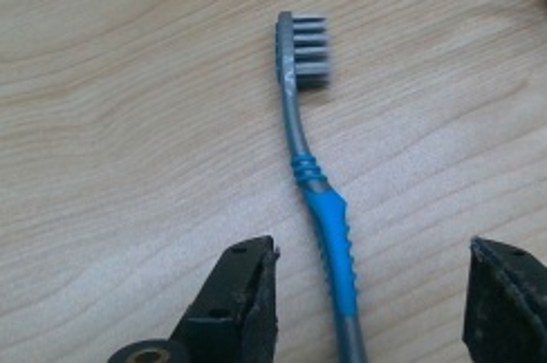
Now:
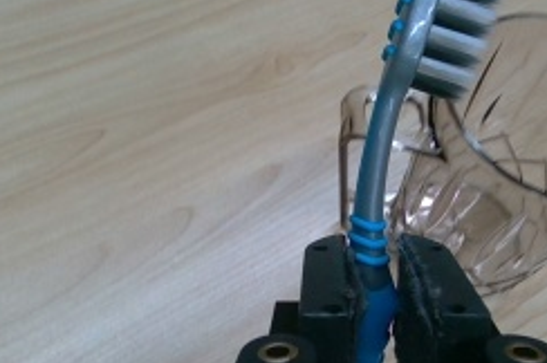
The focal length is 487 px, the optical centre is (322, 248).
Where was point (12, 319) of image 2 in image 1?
[67, 44]
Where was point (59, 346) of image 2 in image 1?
[119, 77]
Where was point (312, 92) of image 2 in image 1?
out of view
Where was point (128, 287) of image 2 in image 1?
[204, 21]
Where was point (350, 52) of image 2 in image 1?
out of view
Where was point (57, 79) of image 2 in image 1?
out of view
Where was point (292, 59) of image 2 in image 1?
out of view
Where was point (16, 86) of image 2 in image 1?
out of view
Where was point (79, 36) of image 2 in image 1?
out of view
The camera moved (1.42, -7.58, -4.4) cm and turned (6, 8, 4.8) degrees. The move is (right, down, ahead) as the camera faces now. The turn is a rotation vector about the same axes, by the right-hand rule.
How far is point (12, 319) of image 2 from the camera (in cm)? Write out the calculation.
Same point in image 1: (67, 44)
Lens distortion: small
With the camera's turn undone = (67, 44) rotated by (-6, -8, -4.8) degrees = (-31, 112)
Disparity in y = 112 - 319 = -207 px
Pixels from centre = 112 - 248 = -136 px
Depth = (focal length * move down - pixels from centre * move ahead) / disparity = (487 * (-7.58) - (-136) * (-4.4)) / (-207) = (-3691.46 - 598.4) / (-207) = -4289.86 / (-207) = 20.7 cm
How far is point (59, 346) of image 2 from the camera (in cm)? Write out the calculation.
Same point in image 1: (119, 77)
Lens distortion: small
With the camera's turn undone = (119, 77) rotated by (-6, -8, -4.8) degrees = (29, 143)
Disparity in y = 143 - 346 = -203 px
Pixels from centre = 143 - 248 = -105 px
Depth = (focal length * move down - pixels from centre * move ahead) / disparity = (487 * (-7.58) - (-105) * (-4.4)) / (-203) = (-3691.46 - 462) / (-203) = -4153.46 / (-203) = 20.5 cm
